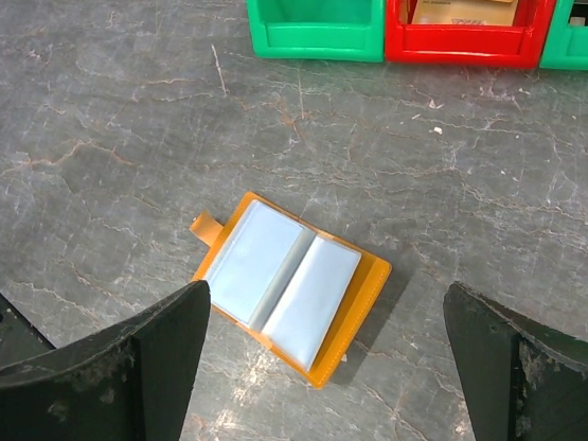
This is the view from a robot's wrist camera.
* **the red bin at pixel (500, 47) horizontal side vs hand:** right
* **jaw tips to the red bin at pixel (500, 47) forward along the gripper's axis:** 9.2 inches
